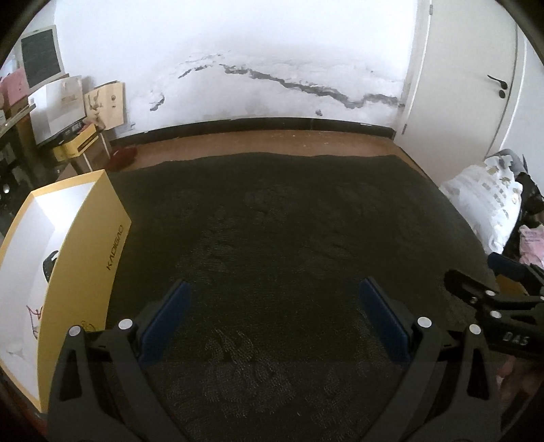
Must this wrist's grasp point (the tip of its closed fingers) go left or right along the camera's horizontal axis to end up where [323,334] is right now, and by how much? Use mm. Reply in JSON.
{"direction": "right", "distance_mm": 56}

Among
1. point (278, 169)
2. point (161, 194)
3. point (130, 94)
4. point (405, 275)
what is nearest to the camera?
point (405, 275)

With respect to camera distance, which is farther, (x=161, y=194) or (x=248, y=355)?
(x=161, y=194)

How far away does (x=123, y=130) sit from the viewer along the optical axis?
1.251 m

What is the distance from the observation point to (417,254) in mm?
275

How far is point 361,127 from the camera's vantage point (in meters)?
1.565

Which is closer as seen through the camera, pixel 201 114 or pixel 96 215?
pixel 96 215

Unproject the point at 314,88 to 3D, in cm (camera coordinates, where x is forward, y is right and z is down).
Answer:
(130.7, 30.9, -97.6)

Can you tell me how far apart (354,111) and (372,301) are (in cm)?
177.1

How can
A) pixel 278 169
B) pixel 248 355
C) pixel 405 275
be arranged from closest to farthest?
pixel 248 355 < pixel 405 275 < pixel 278 169

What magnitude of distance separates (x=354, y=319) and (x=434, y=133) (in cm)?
161.0

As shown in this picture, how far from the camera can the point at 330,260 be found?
0.265 metres

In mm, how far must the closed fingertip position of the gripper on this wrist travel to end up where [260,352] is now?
117

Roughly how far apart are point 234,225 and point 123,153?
140.6 centimetres

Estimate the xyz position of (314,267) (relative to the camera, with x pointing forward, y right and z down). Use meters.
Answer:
(0.259, 0.054, 0.060)

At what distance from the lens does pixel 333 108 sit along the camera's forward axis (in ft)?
4.712

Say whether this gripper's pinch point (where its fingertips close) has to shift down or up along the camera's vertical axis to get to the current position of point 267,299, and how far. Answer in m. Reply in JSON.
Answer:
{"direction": "down", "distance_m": 0.056}

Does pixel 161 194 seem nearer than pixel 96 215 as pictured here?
No

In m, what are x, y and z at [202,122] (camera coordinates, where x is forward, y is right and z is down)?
(1.385, -0.527, -0.738)

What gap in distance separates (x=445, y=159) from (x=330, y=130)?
965mm

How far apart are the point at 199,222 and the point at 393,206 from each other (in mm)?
340

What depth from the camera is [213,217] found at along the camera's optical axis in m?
0.306

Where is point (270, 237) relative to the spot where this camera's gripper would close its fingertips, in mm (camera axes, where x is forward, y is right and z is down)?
(156, -3, -11)

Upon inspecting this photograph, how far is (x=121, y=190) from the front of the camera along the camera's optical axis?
0.344 metres

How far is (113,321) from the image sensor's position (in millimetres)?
182

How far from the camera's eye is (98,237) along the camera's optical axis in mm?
193

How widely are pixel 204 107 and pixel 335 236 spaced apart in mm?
1443
